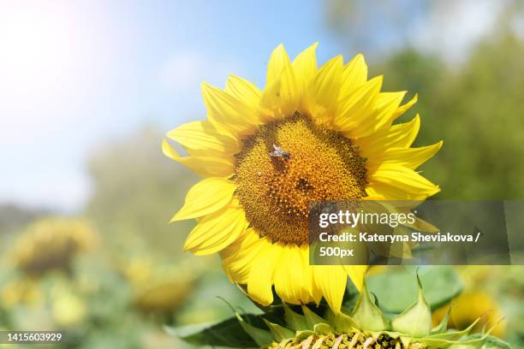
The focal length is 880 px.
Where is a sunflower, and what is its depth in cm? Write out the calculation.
Position in the image: (294, 169)
Edges: (206, 254), (378, 77)
Apparent size = √((378 - 206)² + (254 - 77)²) = 247 px
Actual size ≈ 16.7 cm
Depth = focal length · actual size / apparent size = 880 · 16.7 / 247 = 59.5 cm
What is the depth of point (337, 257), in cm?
57.7
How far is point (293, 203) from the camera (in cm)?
58.8
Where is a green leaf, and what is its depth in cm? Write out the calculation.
Position in the image: (407, 291)
Edges: (370, 290), (461, 283)
Apparent size = √((461 - 370)² + (290 - 283)²) = 91 px
Actual size ≈ 6.7 cm
Depth = focal length · actual size / apparent size = 880 · 6.7 / 91 = 64.8 cm
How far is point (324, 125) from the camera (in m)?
0.593
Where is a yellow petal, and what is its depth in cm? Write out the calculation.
Position in the image: (403, 156)
Edges: (366, 163), (439, 149)
Apparent size = √((439 - 366)² + (163 - 149)²) = 74 px
Actual size ≈ 5.0 cm
Depth = focal length · actual size / apparent size = 880 · 5.0 / 74 = 59.5 cm
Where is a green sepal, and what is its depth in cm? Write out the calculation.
Position in the image: (414, 317)
Edges: (407, 334), (419, 278)
Apparent size = √((419 - 407)² + (334 - 278)²) = 57 px
Actual size ≈ 3.5 cm
Depth = focal length · actual size / apparent size = 880 · 3.5 / 57 = 54.0 cm
